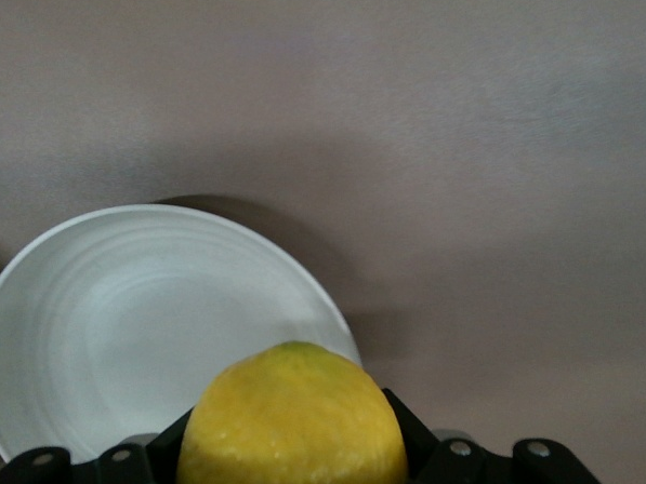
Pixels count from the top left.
is the camera less than 90 mm away from the surface at (418, 259)
(Y/N)
N.
distance from camera to the surface at (13, 35)? Report lengths in millimetres. Number only.
194
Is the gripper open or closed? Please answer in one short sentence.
The gripper is open, with its fingers apart around an object.
Depth-wise, which is further back, the lemon at (293, 430) or the empty plate at (133, 318)?
empty plate
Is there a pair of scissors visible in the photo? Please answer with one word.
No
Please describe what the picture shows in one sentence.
The picture shows a yellow lemon between the black fingers of a gripper, with a white plate behind it on a plain greyish-beige surface.
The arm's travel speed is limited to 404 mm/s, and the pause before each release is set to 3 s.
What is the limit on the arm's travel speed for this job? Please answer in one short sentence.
The arm's travel speed is limited to 404 mm/s.
how far is it the surface at (418, 259) to the lemon at (293, 430)
Report lengths in millimetres. Number only.
125
